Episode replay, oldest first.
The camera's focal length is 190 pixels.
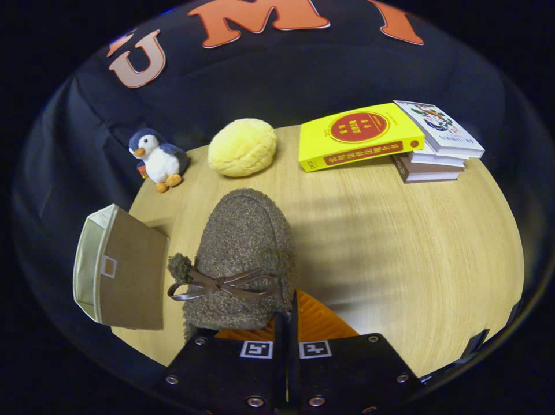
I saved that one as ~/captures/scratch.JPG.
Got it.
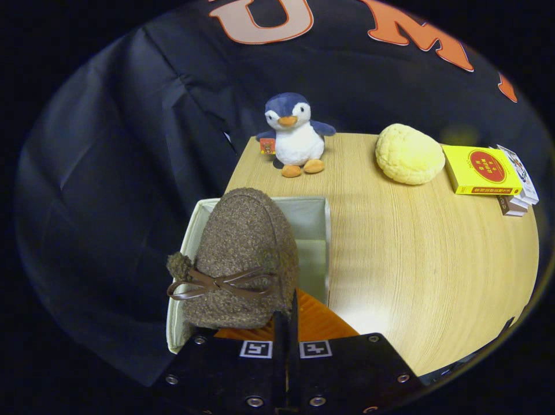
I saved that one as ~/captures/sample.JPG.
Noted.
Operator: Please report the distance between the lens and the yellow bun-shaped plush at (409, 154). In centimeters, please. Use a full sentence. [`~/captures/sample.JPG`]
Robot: From the look of it, the yellow bun-shaped plush at (409, 154) is 32 cm from the camera.
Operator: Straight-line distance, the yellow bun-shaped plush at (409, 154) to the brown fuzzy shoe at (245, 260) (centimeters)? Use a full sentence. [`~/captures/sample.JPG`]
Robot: The real-world distance between the yellow bun-shaped plush at (409, 154) and the brown fuzzy shoe at (245, 260) is approximately 40 cm.
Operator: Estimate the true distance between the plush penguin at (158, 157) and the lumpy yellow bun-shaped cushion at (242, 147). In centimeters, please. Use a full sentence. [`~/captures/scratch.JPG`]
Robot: The estimated distance from the lumpy yellow bun-shaped cushion at (242, 147) to the plush penguin at (158, 157) is 29 cm.
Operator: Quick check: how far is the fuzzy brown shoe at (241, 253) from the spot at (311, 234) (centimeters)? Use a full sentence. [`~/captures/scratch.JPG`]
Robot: From the fuzzy brown shoe at (241, 253) to the spot at (311, 234) it is 21 cm.
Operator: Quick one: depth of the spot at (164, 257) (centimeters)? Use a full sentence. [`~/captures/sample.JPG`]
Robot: The camera is separated from the spot at (164, 257) by 65 cm.
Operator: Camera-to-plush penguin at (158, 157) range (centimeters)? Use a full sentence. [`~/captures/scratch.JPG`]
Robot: Measured from the camera, the plush penguin at (158, 157) is 46 cm away.
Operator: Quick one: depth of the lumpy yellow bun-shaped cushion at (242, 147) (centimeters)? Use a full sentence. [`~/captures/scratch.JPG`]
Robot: From where the picture was taken, the lumpy yellow bun-shaped cushion at (242, 147) is about 38 cm away.
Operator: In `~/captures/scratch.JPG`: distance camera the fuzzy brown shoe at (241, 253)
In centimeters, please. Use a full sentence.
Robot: The fuzzy brown shoe at (241, 253) has a depth from the camera of 12 cm.
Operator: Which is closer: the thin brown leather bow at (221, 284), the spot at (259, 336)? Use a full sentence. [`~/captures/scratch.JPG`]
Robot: Between the thin brown leather bow at (221, 284) and the spot at (259, 336), the one closer to the camera is the spot at (259, 336).
